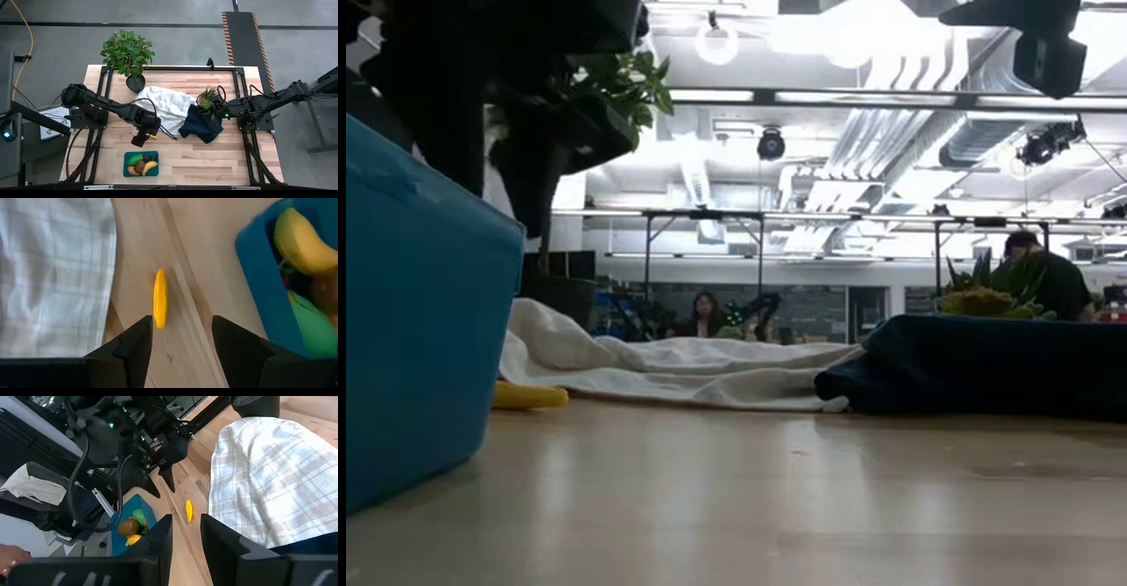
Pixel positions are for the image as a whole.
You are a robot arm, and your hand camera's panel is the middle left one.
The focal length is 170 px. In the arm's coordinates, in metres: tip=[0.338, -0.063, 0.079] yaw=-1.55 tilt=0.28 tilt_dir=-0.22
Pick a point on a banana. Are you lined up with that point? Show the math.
Banana: at (303, 242)
Spot straight below the gripper: (173, 304)
Gap right in the image ≈ 0.130 m
Gap up in the image ≈ 0.066 m
Image right, in the arm's axes = (cos(yaw), sin(yaw)) = (cos(-1.55), sin(-1.55)) = (0.021, -1.000)
Image up, in the arm's axes = (-sin(yaw), cos(yaw)) = (1.000, 0.021)
Move = gap right × image right + gap up × image up = 0.130 × (0.021, -1.000) + 0.066 × (1.000, 0.021) = (0.069, -0.129) m
Target = tip + move = (0.338, -0.063) + (0.069, -0.129) = (0.407, -0.192) m
Length of the move = √(0.069² + (-0.129)²) = 0.146 m
Lined up (within 0.02 m)? 0.146 ≥ 0.02, so no
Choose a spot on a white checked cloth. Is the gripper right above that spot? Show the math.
White checked cloth: at (53, 272)
Spot straight below the gripper: (173, 304)
Gap right in the image ≈ -0.130 m
Gap up in the image ≈ 0.038 m
Image right, in the arm's axes = (cos(yaw), sin(yaw)) = (cos(-1.55), sin(-1.55)) = (0.021, -1.000)
Image up, in the arm's axes = (-sin(yaw), cos(yaw)) = (1.000, 0.021)
Move = gap right × image right + gap up × image up = -0.130 × (0.021, -1.000) + 0.038 × (1.000, 0.021) = (0.035, 0.131) m
Target = tip + move = (0.338, -0.063) + (0.035, 0.131) = (0.373, 0.068) m
Length of the move = √(0.035² + 0.131²) = 0.136 m
Lined up (within 0.02 m)? 0.136 ≥ 0.02, so no
